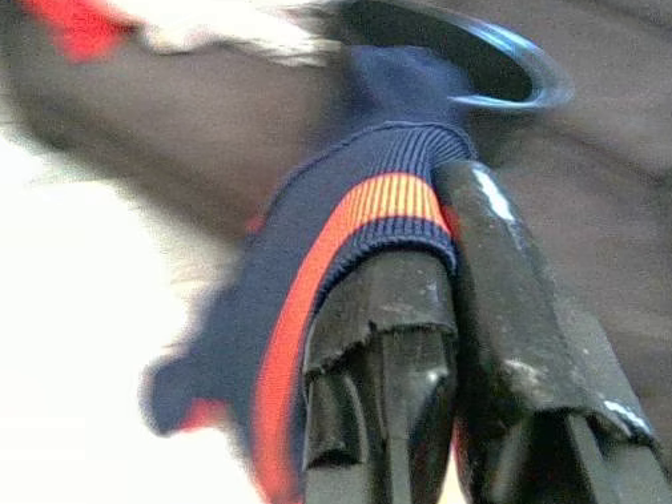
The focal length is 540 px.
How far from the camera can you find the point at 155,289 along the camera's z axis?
1.117 metres

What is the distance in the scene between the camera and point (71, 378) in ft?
3.067

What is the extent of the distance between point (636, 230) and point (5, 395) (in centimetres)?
109.7

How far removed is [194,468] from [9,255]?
1.902ft

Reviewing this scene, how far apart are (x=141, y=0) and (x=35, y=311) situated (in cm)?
60.3

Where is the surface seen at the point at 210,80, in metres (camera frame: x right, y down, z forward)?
(-0.233, -0.320, 0.985)

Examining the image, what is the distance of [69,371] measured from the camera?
3.091ft

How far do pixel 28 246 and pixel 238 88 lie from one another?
553 mm

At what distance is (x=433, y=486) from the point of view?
7.1 centimetres

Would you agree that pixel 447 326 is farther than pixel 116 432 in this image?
No

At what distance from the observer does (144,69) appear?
0.993m

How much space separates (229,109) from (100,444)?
0.601 meters

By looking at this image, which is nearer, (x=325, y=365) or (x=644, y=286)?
(x=325, y=365)

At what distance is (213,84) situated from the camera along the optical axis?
3.221ft

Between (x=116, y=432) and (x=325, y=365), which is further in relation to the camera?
(x=116, y=432)

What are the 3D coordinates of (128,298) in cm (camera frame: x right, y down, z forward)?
(-41.4, 9.2, 108.3)

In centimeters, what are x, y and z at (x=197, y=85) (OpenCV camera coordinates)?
(-25.6, -30.8, 98.0)

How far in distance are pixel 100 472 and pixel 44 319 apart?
1.036 feet

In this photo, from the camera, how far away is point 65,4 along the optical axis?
946 millimetres

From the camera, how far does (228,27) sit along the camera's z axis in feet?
3.283

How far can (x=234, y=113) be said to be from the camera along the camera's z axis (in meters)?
0.969
